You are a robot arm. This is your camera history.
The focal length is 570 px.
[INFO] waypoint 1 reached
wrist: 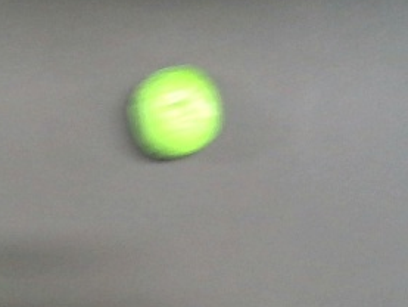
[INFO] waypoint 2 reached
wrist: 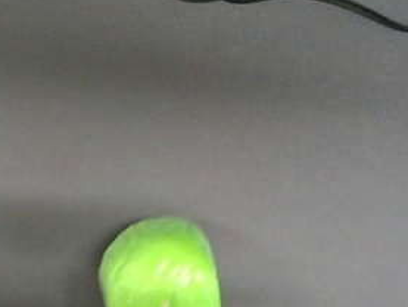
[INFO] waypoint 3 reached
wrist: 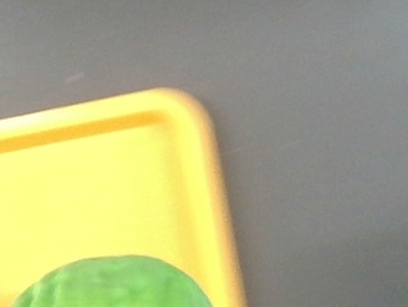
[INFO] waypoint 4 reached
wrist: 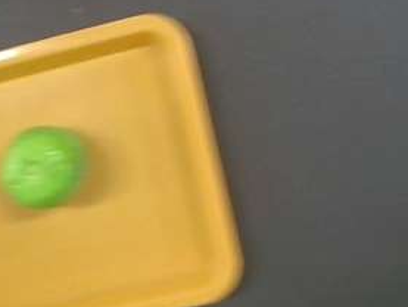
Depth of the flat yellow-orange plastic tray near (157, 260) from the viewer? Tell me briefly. Roughly 53.4 cm from the viewpoint.
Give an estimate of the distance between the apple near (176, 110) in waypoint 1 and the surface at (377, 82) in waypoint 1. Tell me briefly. Close to 20.4 cm.
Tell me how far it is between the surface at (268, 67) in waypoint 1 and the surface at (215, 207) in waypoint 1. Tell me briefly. approx 13.3 cm
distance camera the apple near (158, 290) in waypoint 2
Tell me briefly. Roughly 28.0 cm.
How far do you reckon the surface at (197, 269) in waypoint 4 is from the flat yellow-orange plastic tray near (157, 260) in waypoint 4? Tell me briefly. roughly 3.9 cm
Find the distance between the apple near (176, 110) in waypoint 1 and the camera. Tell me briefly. 43.6 cm, roughly.
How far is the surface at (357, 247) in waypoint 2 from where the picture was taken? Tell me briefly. Close to 36.5 cm.
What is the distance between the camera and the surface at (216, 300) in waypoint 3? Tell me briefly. About 42.2 cm.
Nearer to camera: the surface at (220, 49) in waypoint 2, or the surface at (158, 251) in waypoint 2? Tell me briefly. The surface at (158, 251) in waypoint 2.
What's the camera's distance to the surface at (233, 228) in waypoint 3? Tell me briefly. 44.1 cm or so.
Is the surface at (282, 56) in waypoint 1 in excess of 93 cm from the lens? No
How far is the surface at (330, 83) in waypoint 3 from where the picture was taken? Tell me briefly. It's roughly 44.0 cm from the lens.
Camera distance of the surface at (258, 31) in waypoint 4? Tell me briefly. About 53.0 cm.
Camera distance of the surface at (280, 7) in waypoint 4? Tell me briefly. 53.0 cm, roughly.
